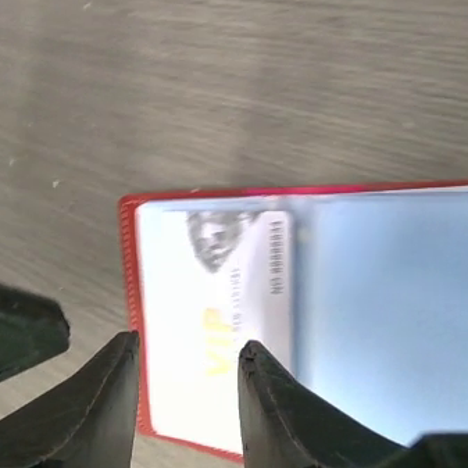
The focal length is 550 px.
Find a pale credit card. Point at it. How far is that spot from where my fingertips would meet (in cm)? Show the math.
Where the fingertips would meet: pixel (186, 347), depth ≈ 14.9 cm
Pale credit card: pixel (220, 292), depth ≈ 20.0 cm
Forward = object depth − fingertip depth = 20.0 − 14.9 = 5.1 cm
Right of the fingertips ≈ 1.1 cm
Down from the fingertips ≈ -1.4 cm
Straight-line distance = √(forward² + right² + down²) = √(5.1² + 1.1² + (-1.4)²) = 5.4 cm
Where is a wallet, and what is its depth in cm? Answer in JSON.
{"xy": [421, 303], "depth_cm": 15.8}
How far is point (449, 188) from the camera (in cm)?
15.3
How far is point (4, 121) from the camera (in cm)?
27.0
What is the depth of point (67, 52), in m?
0.238
